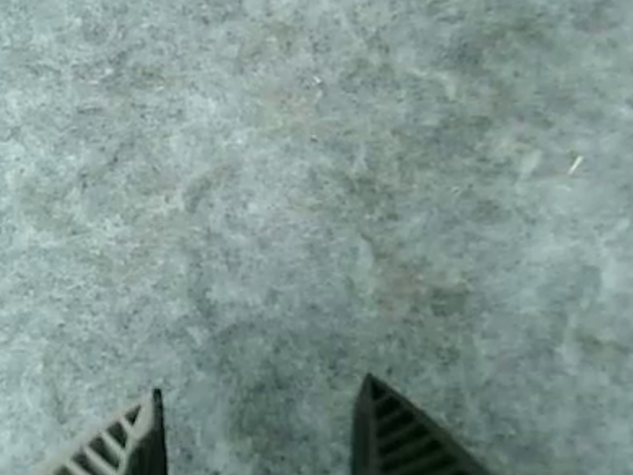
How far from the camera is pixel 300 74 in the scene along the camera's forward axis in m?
0.152

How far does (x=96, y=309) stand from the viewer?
140 mm

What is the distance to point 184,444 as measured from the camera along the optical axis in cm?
13.0

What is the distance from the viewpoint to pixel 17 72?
0.518 feet

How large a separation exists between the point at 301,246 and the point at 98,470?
60 mm

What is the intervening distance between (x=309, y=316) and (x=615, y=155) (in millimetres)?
62

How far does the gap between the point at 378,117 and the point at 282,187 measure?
0.90 inches

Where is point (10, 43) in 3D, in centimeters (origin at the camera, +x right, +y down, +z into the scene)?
(-6.7, -4.3, 16.0)

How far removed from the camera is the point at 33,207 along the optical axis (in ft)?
0.485

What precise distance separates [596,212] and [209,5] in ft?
0.286

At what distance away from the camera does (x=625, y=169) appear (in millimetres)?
140

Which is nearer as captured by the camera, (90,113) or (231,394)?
(231,394)

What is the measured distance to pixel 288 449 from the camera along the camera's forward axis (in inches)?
5.06

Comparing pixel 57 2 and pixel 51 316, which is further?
pixel 57 2

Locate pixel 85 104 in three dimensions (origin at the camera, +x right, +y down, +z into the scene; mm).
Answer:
(-49, -28, 154)

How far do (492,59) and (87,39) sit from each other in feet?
0.274

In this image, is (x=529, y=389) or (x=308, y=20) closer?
(x=529, y=389)

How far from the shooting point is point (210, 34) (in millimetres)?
156

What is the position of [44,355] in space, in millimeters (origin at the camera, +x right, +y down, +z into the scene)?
(-53, 23, 138)

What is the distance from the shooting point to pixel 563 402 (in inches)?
5.03

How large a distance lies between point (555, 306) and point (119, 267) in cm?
8.1
